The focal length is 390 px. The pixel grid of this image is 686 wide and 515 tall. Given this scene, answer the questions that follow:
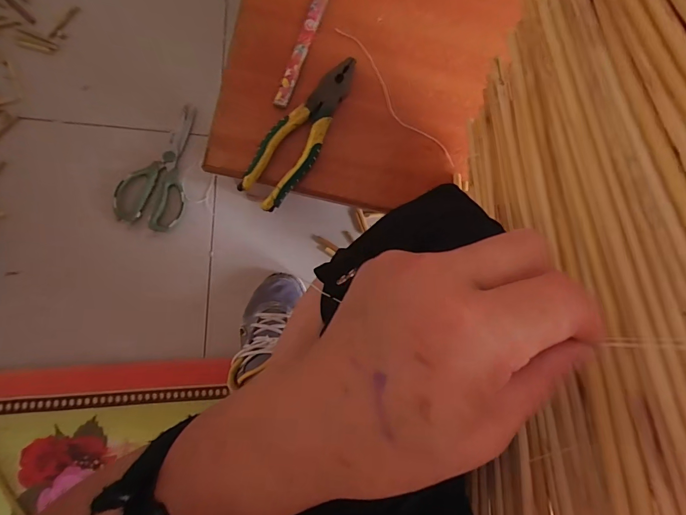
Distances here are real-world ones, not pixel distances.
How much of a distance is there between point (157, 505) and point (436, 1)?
0.544 m

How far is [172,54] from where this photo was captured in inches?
28.62

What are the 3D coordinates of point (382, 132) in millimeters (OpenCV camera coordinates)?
(45, -144, 450)

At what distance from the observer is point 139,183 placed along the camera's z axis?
0.647 m

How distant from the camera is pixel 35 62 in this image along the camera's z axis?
2.005ft

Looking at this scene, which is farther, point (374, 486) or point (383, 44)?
point (383, 44)

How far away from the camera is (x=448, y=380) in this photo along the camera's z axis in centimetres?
11.0

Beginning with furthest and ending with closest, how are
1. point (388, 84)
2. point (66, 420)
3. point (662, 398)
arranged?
point (66, 420) → point (388, 84) → point (662, 398)

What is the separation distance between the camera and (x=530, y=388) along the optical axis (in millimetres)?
136

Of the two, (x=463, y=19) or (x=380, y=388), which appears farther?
(x=463, y=19)

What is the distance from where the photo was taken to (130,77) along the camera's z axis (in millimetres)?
683

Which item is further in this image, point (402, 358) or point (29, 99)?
point (29, 99)

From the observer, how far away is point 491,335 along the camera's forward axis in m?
0.109

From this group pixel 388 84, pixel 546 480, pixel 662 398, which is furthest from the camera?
pixel 388 84

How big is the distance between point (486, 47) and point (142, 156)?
641 mm

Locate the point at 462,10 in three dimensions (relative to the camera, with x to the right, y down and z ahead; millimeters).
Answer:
(144, -298, 469)

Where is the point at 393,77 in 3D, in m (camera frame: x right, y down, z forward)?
(0.059, -0.209, 0.450)

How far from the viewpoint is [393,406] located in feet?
0.377

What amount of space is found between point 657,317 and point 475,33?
41.2 centimetres

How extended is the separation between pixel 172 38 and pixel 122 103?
0.536ft

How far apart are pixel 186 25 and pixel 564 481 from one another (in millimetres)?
886

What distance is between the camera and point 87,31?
2.075 feet

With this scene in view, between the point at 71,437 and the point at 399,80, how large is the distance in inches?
27.55
